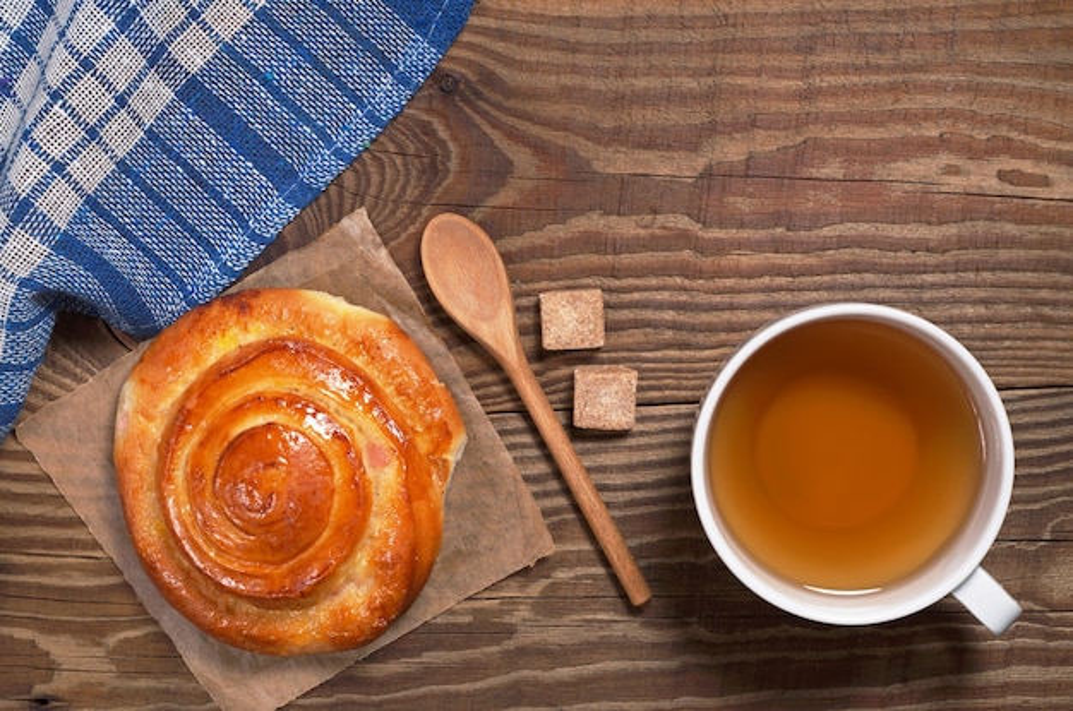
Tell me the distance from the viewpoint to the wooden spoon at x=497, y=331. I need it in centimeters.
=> That's 54.6 cm.
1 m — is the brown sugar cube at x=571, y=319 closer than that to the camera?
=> Yep.
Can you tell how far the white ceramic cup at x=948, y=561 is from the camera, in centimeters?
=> Somewhere near 50.3 cm.
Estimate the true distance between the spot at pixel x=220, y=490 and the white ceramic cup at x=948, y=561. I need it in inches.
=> Straight line: 8.0 in.
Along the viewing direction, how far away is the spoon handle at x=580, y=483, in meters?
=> Its depth is about 0.552 m.
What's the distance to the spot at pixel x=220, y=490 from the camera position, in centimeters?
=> Maybe 51.9 cm.
